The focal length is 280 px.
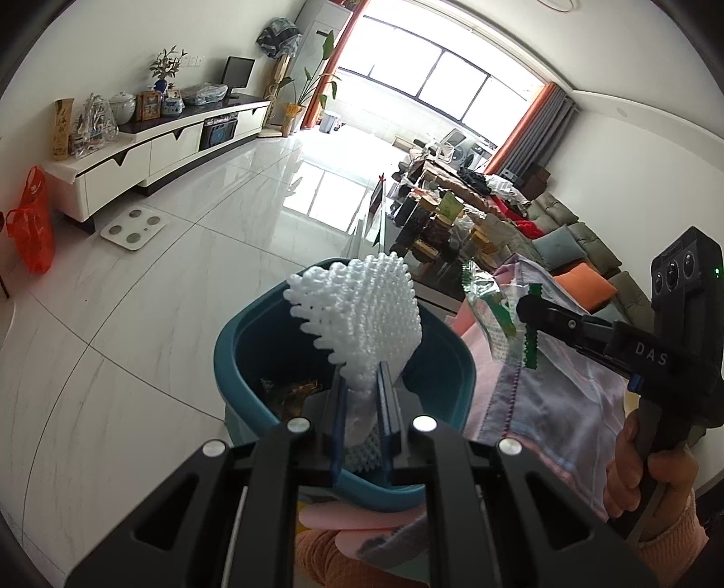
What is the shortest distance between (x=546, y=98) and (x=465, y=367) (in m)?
3.915

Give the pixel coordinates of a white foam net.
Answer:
(358, 317)

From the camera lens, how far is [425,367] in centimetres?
28.9

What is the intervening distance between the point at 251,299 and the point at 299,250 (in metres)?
0.425

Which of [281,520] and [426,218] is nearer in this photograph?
[281,520]

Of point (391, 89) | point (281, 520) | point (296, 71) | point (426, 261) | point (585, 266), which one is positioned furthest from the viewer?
point (391, 89)

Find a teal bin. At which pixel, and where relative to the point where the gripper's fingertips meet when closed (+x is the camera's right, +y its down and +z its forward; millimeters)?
[254,362], offset (-94, 18, 91)

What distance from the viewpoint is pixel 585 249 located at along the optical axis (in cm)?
170.4

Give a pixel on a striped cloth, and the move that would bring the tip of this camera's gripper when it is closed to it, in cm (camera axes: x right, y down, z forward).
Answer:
[557,398], offset (15.9, 4.6, 4.7)

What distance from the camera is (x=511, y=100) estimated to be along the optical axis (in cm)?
321.5

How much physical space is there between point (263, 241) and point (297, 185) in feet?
2.518

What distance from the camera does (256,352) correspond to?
0.718ft

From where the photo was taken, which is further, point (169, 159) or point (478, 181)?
point (478, 181)

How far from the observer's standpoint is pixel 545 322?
5.54 inches

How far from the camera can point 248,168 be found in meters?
1.708

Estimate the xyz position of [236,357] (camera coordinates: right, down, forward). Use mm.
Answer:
(-88, 39, 175)

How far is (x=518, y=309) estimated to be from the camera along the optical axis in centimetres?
15.3

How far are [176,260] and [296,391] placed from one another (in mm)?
984

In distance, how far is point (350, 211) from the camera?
73.15 inches

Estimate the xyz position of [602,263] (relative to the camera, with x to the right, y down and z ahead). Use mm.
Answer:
(1842, -285, 1548)
